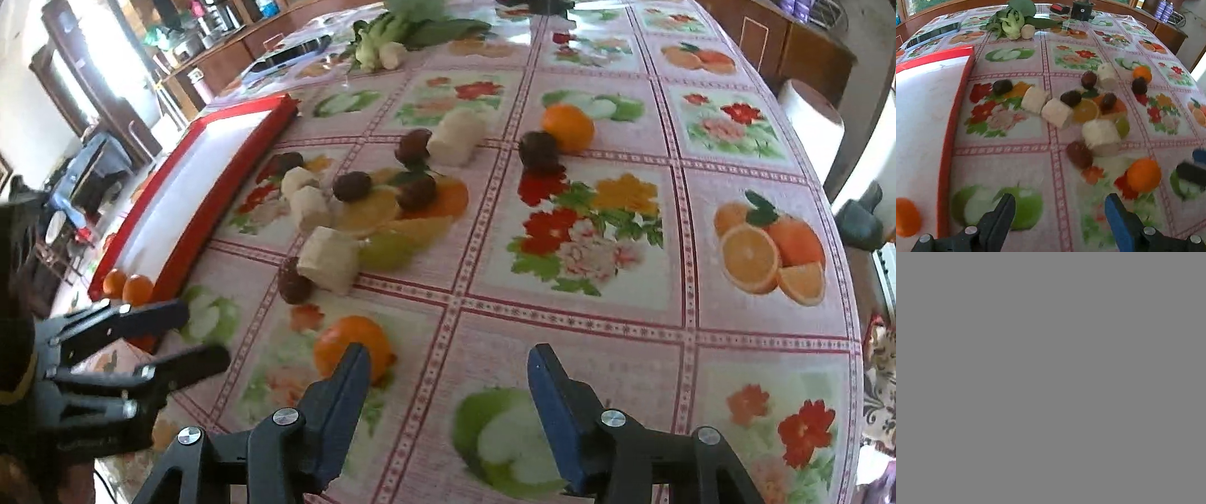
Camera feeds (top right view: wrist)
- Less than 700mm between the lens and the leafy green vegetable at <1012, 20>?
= yep
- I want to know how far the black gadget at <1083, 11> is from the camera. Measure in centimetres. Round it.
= 41
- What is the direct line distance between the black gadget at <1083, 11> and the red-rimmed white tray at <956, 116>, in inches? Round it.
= 18
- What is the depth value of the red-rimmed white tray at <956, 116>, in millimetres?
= 166
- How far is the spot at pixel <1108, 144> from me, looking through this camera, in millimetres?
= 152
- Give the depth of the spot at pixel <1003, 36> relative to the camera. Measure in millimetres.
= 316
